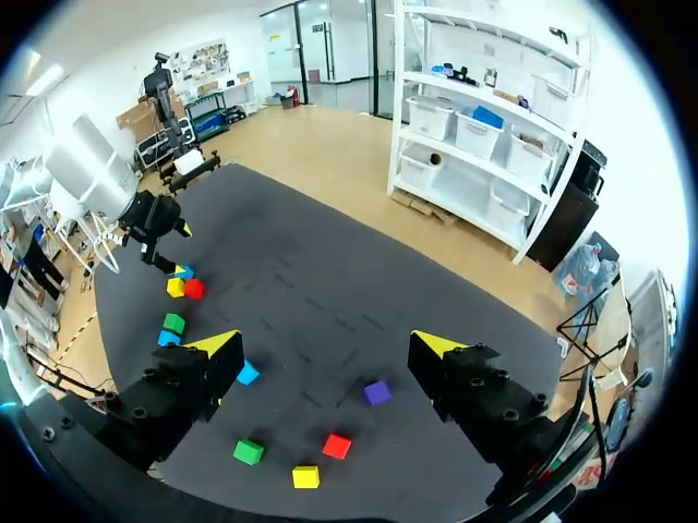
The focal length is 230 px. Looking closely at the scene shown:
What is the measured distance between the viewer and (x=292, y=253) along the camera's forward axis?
0.474 metres

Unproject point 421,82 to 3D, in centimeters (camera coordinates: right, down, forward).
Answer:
(50.3, -99.0, 98.5)

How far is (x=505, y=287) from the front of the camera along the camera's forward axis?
1.136 meters

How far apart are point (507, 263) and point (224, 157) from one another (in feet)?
9.816

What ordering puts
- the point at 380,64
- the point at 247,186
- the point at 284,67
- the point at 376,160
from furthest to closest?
the point at 284,67
the point at 380,64
the point at 376,160
the point at 247,186

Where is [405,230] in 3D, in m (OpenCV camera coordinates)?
(0.472, -0.156, 1.484)

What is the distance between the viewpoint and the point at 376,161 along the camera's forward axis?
2.066 m

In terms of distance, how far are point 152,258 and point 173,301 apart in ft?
0.411

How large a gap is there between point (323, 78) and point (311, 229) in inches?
145.05

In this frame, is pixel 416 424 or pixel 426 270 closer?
pixel 416 424

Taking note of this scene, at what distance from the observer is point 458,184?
59.32 inches

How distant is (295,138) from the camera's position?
2.499 m

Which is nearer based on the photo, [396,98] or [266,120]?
[396,98]

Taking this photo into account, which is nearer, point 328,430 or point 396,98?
point 328,430

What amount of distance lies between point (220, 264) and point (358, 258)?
297 millimetres

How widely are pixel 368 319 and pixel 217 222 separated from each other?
1.471ft

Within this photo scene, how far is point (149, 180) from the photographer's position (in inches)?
91.33

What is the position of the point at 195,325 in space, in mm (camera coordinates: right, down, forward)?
(-267, 138, 373)

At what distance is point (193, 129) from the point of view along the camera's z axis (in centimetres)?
242.3

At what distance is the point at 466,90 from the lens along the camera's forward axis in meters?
0.853

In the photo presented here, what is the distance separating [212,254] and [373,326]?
387 mm

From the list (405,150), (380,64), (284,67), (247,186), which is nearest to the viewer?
(247,186)

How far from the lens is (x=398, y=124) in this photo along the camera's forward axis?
1.282m
